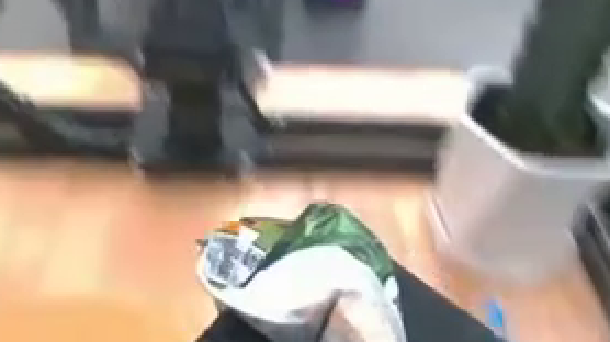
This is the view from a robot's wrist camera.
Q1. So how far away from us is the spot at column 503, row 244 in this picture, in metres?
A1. Roughly 0.605 m from the viewpoint.

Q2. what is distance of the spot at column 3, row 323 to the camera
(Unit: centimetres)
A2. Close to 54.1 cm.

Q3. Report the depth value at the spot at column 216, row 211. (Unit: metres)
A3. 0.665 m.

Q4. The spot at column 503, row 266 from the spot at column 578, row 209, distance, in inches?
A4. 3.1 in or so.

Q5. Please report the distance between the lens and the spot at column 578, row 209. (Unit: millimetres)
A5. 584 mm, roughly.

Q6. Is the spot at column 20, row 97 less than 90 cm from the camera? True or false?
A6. True.

